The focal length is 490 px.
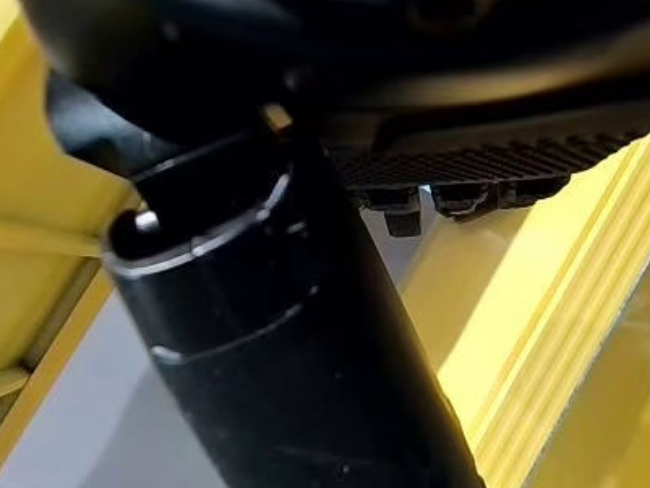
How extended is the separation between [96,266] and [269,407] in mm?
697

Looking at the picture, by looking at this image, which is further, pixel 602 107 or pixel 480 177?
pixel 480 177

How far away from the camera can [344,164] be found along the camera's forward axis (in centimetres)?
7.5

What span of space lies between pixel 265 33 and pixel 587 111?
39mm

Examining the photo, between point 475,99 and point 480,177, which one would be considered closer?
point 475,99

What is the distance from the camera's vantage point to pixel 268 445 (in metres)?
0.063

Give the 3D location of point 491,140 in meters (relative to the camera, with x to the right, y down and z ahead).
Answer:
(0.023, -0.014, 0.066)

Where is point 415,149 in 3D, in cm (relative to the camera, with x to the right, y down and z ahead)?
(1.3, -1.3, 6.9)

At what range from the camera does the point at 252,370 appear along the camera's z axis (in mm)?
61

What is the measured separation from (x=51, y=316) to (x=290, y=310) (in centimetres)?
72.6

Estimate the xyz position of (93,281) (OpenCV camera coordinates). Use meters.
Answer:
(-0.301, 0.052, 0.694)

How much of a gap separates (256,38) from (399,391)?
1.76 inches

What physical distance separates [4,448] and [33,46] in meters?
0.618

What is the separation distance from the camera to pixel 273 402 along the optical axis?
62 mm

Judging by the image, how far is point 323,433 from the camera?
0.062 metres

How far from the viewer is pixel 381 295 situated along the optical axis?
0.215 ft

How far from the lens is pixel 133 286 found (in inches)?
2.45

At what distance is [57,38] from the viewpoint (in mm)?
58

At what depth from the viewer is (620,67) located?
5.3cm

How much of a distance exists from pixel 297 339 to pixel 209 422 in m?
0.017
